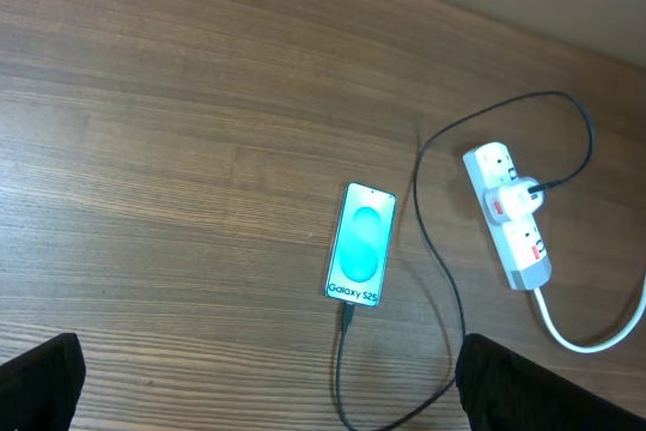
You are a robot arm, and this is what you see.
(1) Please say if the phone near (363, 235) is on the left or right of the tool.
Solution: right
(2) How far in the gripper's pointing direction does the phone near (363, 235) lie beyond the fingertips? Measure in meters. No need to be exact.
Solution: 0.35
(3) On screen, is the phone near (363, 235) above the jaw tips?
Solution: yes
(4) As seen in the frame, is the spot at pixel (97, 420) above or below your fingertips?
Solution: below
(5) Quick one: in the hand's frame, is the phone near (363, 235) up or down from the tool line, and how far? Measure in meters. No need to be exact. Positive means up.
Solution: -0.16
